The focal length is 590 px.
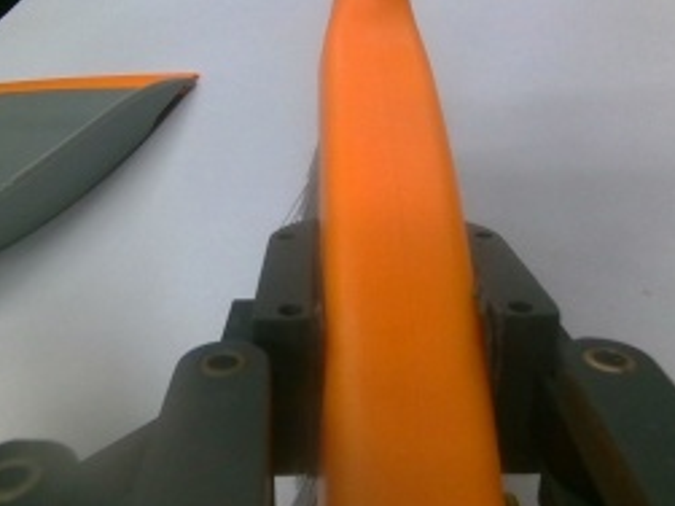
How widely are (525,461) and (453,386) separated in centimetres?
1.6

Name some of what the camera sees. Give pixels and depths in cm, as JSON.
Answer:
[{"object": "brush handle", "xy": [391, 246], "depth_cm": 8.6}]

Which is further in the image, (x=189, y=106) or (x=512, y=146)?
(x=189, y=106)

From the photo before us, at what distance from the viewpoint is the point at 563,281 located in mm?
144

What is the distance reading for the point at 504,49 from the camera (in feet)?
0.680

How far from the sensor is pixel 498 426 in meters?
0.079

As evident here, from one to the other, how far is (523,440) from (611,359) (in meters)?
0.017

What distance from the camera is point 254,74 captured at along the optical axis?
10.12 inches

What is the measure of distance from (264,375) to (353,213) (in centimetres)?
3.0

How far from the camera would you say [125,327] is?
0.187 metres

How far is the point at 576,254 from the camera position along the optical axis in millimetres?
148

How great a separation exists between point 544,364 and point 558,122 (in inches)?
4.76

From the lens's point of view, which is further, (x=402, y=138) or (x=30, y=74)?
(x=30, y=74)

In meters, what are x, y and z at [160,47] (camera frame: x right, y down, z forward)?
(-0.096, -0.111, 0.309)

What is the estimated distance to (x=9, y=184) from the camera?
0.211 m

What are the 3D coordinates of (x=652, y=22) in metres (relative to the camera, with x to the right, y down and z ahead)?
(0.103, -0.075, 0.190)

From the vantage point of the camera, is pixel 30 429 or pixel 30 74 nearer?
pixel 30 429

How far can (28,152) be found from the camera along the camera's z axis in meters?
0.281
